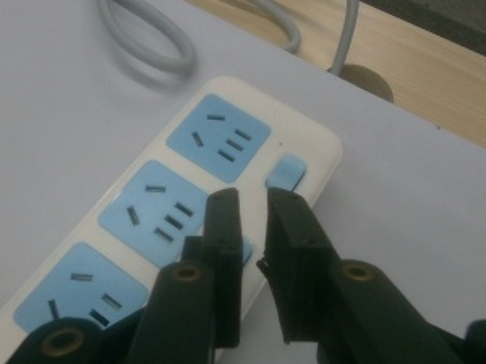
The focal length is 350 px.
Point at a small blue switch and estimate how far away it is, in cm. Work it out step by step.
Pixel: (287, 173)
Edge pixels: (274, 167), (297, 182)
Size in pixels = sqrt((297 - 274)^2 + (182 - 167)^2) = 27 px
Physical size: about 1.1 cm
Depth = focal length * physical size / size in pixels = 350 * 1.1 / 27 = 14.3 cm
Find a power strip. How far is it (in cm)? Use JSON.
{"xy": [237, 141], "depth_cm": 15.0}
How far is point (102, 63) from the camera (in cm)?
20.1
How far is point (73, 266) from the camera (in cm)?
12.6
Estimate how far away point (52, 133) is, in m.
0.182
